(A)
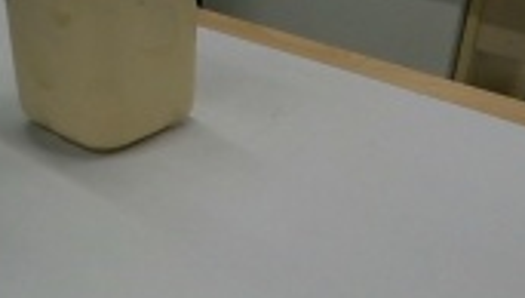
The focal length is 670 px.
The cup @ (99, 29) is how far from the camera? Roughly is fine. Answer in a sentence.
The range from the camera to the cup @ (99, 29) is 323 millimeters.
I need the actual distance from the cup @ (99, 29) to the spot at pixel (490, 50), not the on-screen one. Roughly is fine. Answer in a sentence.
The spot at pixel (490, 50) lies at a distance from the cup @ (99, 29) of about 1364 millimeters.
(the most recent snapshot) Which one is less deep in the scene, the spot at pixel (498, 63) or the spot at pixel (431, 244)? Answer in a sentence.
Checking the spot at pixel (498, 63) against the spot at pixel (431, 244), the one with less depth is the spot at pixel (431, 244).
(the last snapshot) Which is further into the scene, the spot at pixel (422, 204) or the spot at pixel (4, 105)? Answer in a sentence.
Depth comparison of the spot at pixel (422, 204) and the spot at pixel (4, 105): the farther is the spot at pixel (4, 105).
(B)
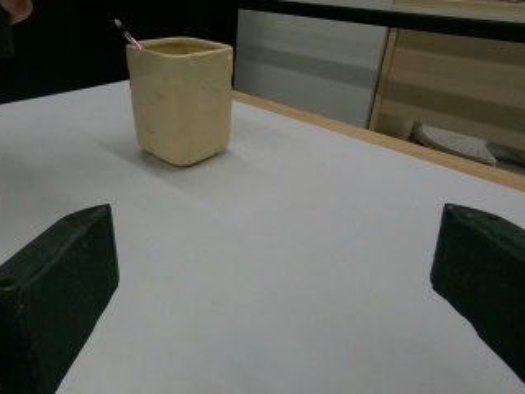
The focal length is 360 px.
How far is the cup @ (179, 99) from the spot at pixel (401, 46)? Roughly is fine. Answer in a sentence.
The actual distance between the cup @ (179, 99) and the spot at pixel (401, 46) is close to 1310 millimeters.
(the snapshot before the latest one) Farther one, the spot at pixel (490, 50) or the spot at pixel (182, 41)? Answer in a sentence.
From the camera's viewpoint, the farther of the spot at pixel (490, 50) and the spot at pixel (182, 41) is the spot at pixel (490, 50).
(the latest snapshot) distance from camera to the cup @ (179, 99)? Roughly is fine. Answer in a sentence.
The cup @ (179, 99) appears at a camera distance of 315 millimeters.
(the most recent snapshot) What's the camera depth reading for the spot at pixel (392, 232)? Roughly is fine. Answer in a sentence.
In camera coordinates, the spot at pixel (392, 232) has a depth of 288 millimeters.
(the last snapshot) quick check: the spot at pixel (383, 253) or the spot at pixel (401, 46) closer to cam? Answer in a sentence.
Of the spot at pixel (383, 253) and the spot at pixel (401, 46), nearest the camera position is the spot at pixel (383, 253).
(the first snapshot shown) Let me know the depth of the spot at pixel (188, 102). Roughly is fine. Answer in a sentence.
In camera coordinates, the spot at pixel (188, 102) has a depth of 386 millimeters.
